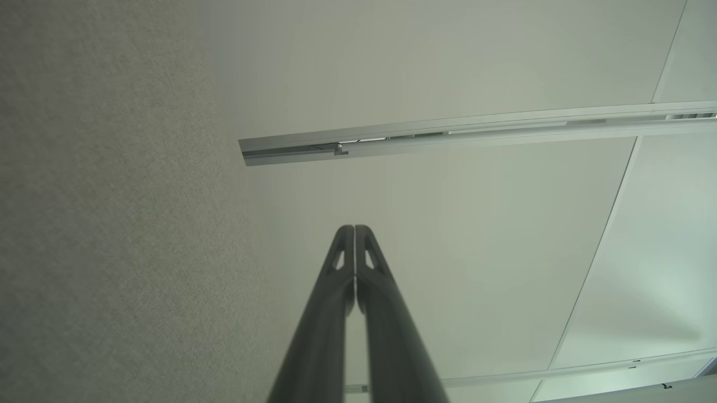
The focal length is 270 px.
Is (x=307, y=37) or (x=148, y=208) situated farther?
(x=307, y=37)

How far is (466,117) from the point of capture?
643mm

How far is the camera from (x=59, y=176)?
4.91 inches

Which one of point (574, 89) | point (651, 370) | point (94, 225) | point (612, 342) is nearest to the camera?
point (94, 225)

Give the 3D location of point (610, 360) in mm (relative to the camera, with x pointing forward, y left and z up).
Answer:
(1170, -1122, -674)

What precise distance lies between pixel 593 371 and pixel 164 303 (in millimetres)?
1713

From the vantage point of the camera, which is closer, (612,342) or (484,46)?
(484,46)

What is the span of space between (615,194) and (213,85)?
39.44 inches

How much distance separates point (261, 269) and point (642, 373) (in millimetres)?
1863

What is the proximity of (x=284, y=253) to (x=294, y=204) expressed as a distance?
0.170m

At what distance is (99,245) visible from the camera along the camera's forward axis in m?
0.143

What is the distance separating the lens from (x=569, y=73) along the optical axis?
600mm

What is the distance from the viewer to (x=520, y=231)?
0.808m

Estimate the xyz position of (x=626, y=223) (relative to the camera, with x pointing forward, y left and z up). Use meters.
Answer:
(0.804, -0.808, -0.039)

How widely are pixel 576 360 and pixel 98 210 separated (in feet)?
5.319

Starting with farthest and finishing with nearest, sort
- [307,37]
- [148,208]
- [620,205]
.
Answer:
1. [620,205]
2. [307,37]
3. [148,208]

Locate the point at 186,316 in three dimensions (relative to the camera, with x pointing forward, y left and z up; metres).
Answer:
(0.208, 0.133, -0.082)

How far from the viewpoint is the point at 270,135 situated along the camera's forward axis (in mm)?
648

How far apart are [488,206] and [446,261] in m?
0.210

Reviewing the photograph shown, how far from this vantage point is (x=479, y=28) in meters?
0.553

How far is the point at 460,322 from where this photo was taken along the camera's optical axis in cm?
98.9

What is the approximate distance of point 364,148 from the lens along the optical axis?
681 millimetres

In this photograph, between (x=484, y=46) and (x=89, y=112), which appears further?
(x=484, y=46)
